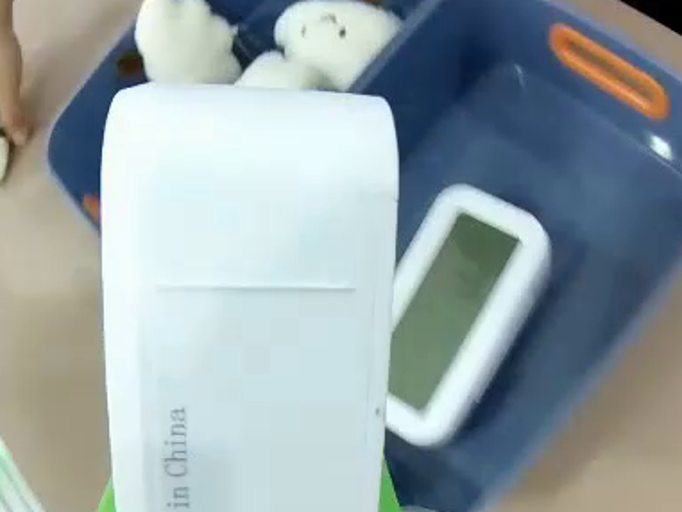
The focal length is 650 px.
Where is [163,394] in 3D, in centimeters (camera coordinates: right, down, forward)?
(-2.7, 2.1, 9.6)

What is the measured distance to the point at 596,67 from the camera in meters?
0.353

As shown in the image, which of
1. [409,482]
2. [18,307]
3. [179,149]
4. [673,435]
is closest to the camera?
[179,149]

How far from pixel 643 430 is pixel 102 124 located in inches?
17.31

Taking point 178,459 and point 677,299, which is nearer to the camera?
point 178,459

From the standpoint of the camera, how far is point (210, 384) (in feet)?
0.318

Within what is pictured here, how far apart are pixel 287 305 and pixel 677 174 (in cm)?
35.5

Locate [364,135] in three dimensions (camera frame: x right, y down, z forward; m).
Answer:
(0.004, -0.019, 0.100)

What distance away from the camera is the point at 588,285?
372 mm

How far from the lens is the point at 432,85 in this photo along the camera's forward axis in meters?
0.407

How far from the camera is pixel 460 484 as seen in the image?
0.364 meters

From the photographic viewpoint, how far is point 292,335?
9.8 cm

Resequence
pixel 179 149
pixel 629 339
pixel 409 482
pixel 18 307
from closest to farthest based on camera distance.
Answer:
1. pixel 179 149
2. pixel 629 339
3. pixel 409 482
4. pixel 18 307

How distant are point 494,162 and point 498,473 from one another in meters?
0.198

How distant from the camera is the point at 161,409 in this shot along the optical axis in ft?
0.315

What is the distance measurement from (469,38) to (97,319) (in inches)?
14.29

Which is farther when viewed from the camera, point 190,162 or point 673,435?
point 673,435

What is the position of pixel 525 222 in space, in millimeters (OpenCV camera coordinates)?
(101, -19, 344)

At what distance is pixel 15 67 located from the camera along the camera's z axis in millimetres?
577

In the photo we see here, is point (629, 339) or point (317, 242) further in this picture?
point (629, 339)

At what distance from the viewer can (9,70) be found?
57.4 centimetres

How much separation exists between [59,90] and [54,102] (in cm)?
1.5
